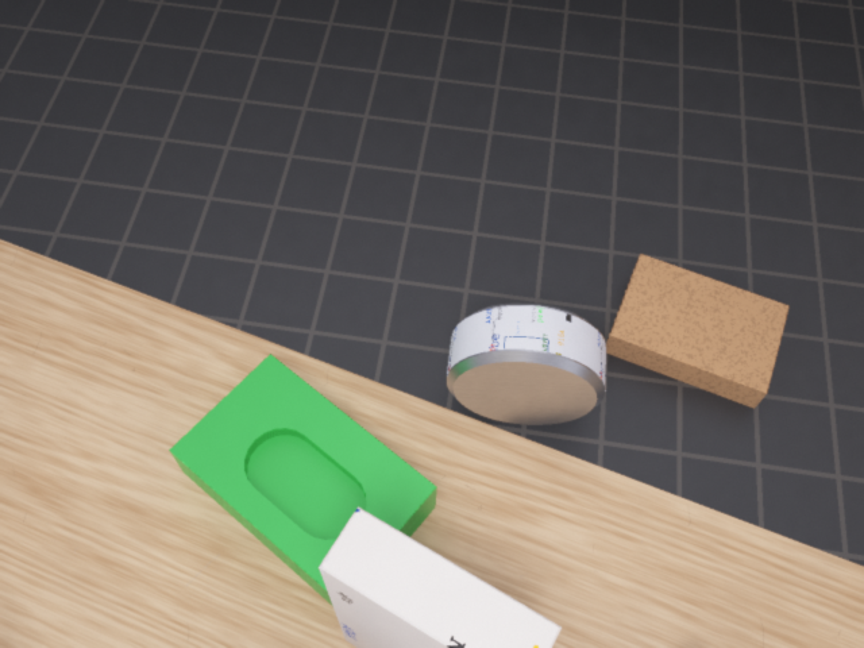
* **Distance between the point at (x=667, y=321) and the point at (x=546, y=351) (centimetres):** 11.9 cm
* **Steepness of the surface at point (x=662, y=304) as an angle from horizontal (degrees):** 0 degrees
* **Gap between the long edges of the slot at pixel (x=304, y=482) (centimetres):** 3.7 cm
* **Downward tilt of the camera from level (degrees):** 60 degrees
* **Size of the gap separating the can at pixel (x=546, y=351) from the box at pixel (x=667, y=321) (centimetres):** 2.6 cm
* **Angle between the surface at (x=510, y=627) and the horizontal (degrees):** 0 degrees
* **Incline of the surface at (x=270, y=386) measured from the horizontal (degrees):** 0 degrees
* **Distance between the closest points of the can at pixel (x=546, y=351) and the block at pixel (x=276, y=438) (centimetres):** 4.7 cm
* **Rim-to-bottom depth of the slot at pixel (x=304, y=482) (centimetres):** 1.0 cm
